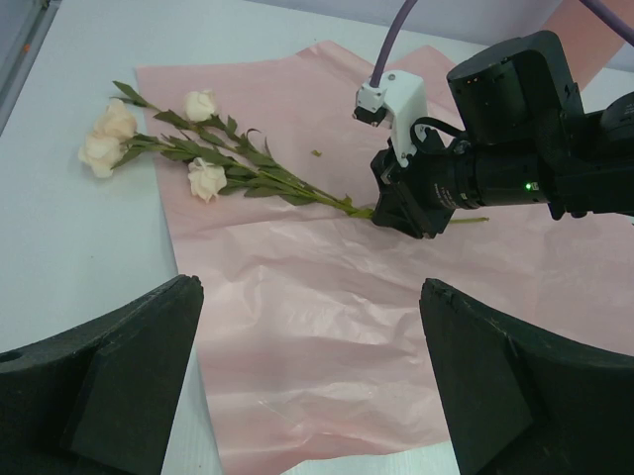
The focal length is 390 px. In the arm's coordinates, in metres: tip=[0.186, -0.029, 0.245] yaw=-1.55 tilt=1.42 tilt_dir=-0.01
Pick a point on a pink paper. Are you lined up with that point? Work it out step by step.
Pink paper: pixel (313, 356)
Going straight down, the gripper lands at: (258, 390)
Gap right in the picture ≈ 0.048 m
Gap up in the picture ≈ 0.030 m
Picture right, in the arm's axes = (cos(yaw), sin(yaw)) = (cos(-1.55), sin(-1.55)) = (0.021, -1.000)
Picture up, in the arm's axes = (-sin(yaw), cos(yaw)) = (1.000, 0.021)
Move = gap right × picture right + gap up × picture up = 0.048 × (0.021, -1.000) + 0.030 × (1.000, 0.021) = (0.031, -0.047) m
Goal = tip + move = (0.186, -0.029) + (0.031, -0.047) = (0.217, -0.076) m
Length of the move = √(0.031² + (-0.047)²) = 0.056 m
Lined up (within 0.02 m)? 0.056 ≥ 0.02, so no
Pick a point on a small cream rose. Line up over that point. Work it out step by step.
Small cream rose: pixel (201, 104)
Going straight down, the gripper lands at: (258, 390)
Gap right in the picture ≈ -0.092 m
Gap up in the picture ≈ 0.317 m
Picture right, in the arm's axes = (cos(yaw), sin(yaw)) = (cos(-1.55), sin(-1.55)) = (0.021, -1.000)
Picture up, in the arm's axes = (-sin(yaw), cos(yaw)) = (1.000, 0.021)
Move = gap right × picture right + gap up × picture up = -0.092 × (0.021, -1.000) + 0.317 × (1.000, 0.021) = (0.315, 0.099) m
Goal = tip + move = (0.186, -0.029) + (0.315, 0.099) = (0.501, 0.070) m
Length of the move = √(0.315² + 0.099²) = 0.330 m
Lined up before the move (within 0.02 m)? 0.330 ≥ 0.02, so no
